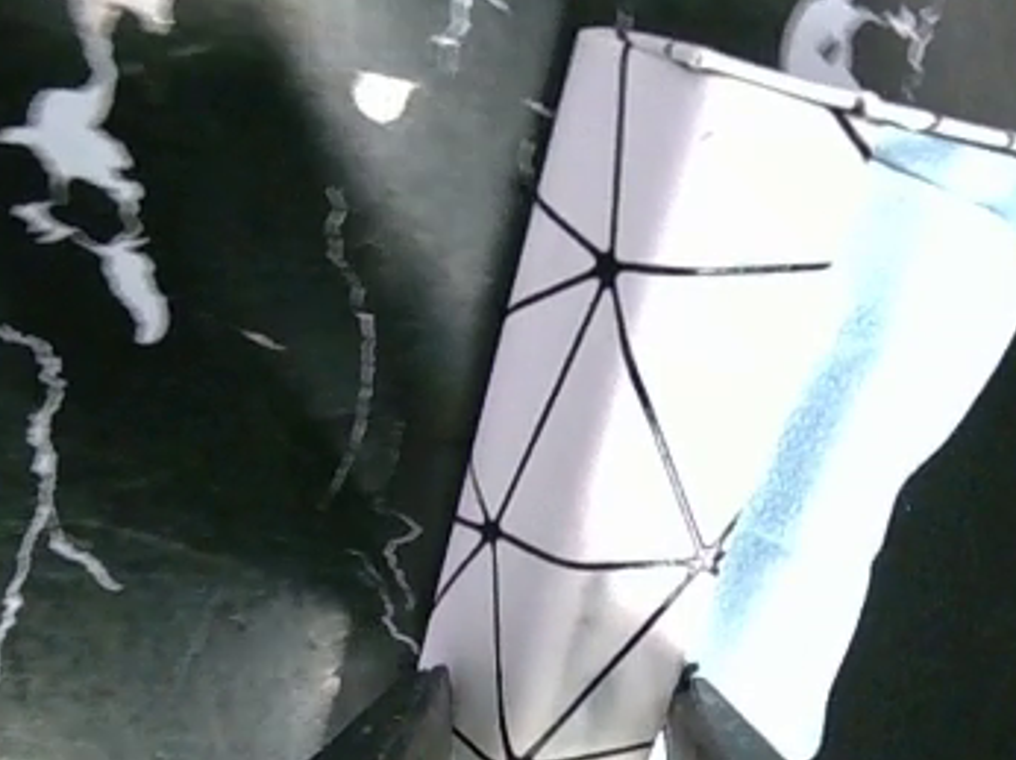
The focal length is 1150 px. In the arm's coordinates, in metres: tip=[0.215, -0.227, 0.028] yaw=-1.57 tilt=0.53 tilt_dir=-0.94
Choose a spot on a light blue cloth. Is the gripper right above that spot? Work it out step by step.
Light blue cloth: at (941, 250)
Spot straight below the gripper: (556, 696)
Error right in the picture ≈ 0.057 m
Error up in the picture ≈ 0.050 m
Picture right, in the arm's axes = (cos(yaw), sin(yaw)) = (cos(-1.57), sin(-1.57)) = (0.001, -1.000)
Picture up, in the arm's axes = (-sin(yaw), cos(yaw)) = (1.000, 0.001)
Move = error right × picture right + error up × picture up = 0.057 × (0.001, -1.000) + 0.050 × (1.000, 0.001) = (0.050, -0.057) m
New position = tip + move = (0.215, -0.227) + (0.050, -0.057) = (0.265, -0.284) m
Distance to move = √(0.050² + (-0.057)²) = 0.076 m
Lined up (within 0.02 m)? 0.076 ≥ 0.02, so no
